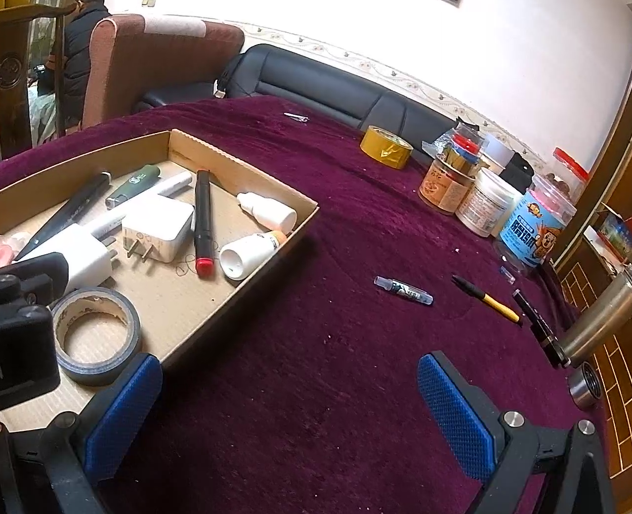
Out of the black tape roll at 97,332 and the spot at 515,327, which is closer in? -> The black tape roll at 97,332
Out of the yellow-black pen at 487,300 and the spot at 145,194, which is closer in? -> The spot at 145,194
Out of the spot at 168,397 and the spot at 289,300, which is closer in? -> The spot at 168,397
